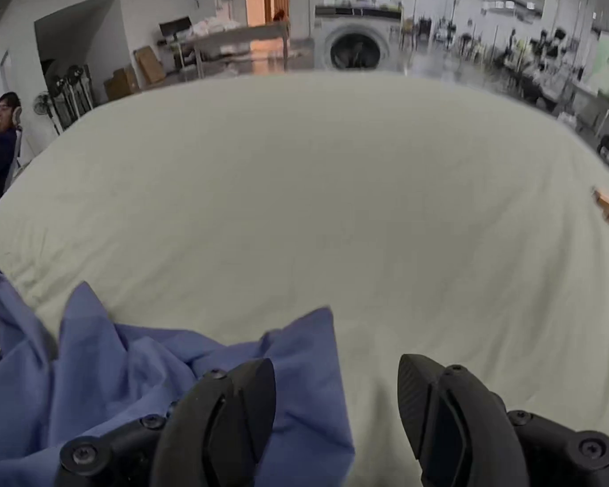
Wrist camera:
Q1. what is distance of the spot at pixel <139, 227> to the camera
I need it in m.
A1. 0.247m

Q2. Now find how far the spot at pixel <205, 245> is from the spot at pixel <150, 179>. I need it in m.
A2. 0.179m

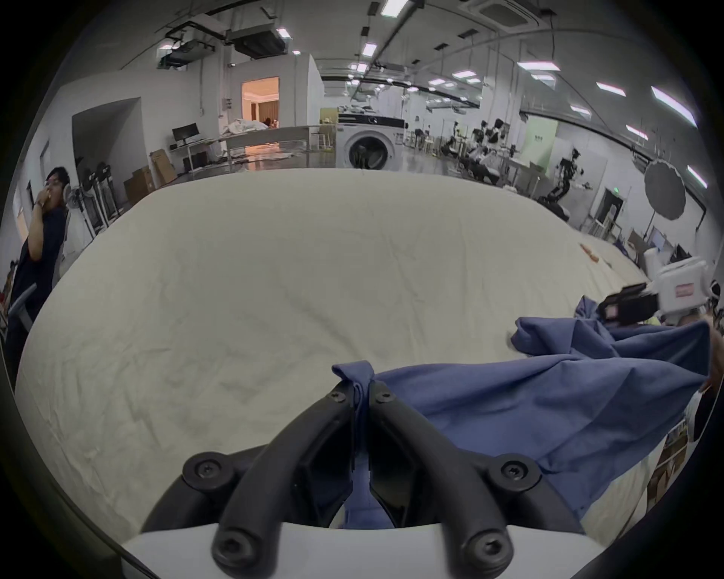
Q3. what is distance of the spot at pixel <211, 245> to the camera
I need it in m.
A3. 0.292m

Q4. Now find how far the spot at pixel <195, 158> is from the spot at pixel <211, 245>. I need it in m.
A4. 6.032m

